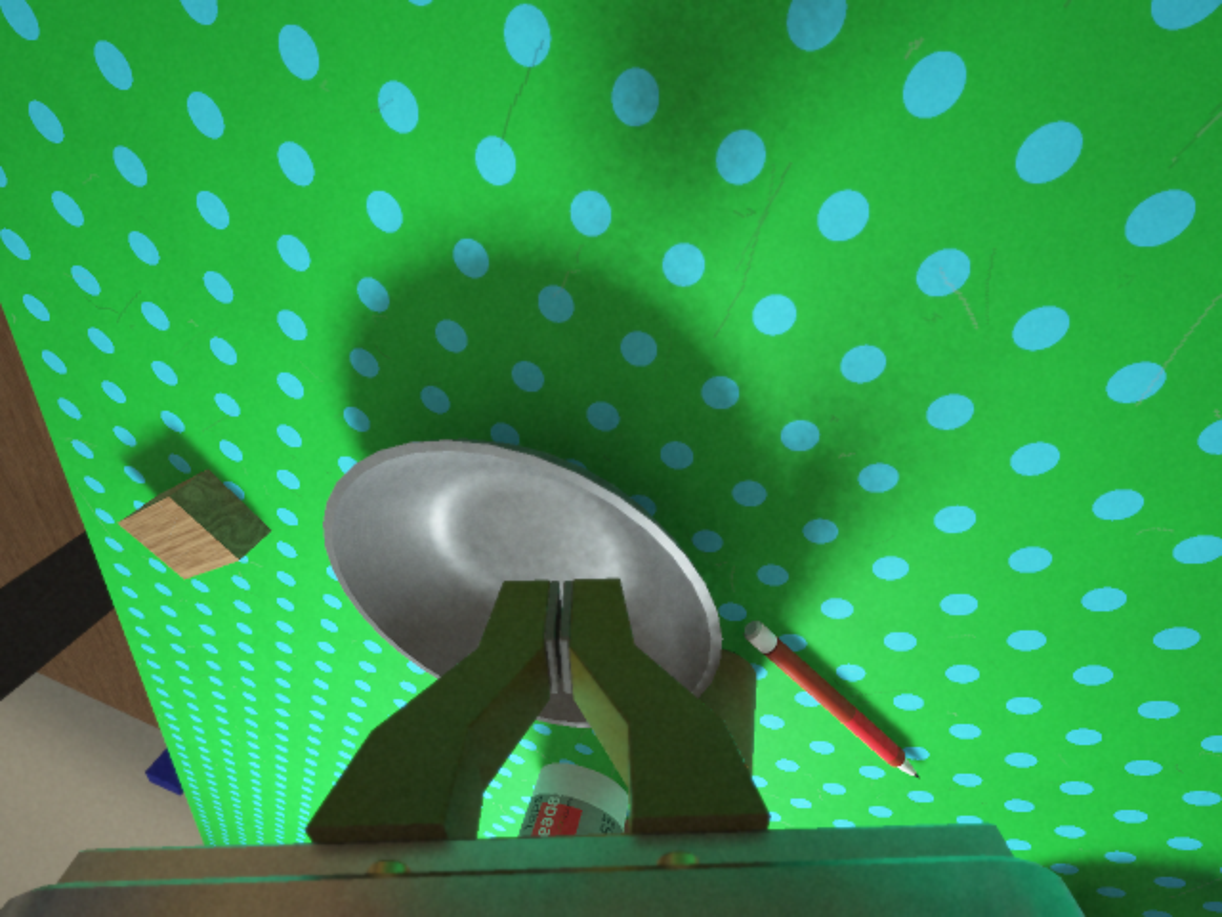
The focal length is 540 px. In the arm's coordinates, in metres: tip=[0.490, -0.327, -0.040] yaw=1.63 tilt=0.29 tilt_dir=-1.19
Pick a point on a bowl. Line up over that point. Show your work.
Bowl: pixel (495, 528)
Going straight down, the gripper lands at: (609, 494)
Offset right in the image: about -0.042 m
Offset up in the image: about -0.032 m
Image right, in the arm's axes = (cos(yaw), sin(yaw)) = (cos(1.63), sin(1.63)) = (-0.059, 0.998)
Image up, in the arm's axes = (-sin(yaw), cos(yaw)) = (-0.998, -0.059)
Move = offset right * image right + offset up * image up = -0.042 * (-0.059, 0.998) + (-0.032) * (-0.998, -0.059) = (0.034, -0.040) m
Goal = tip + move = (0.490, -0.327) + (0.034, -0.040) = (0.524, -0.367) m
Length of the move = sqrt(0.034^2 + (-0.040)^2) = 0.052 m
Lined up already (within 0.02 m)? 0.052 >= 0.02, so no
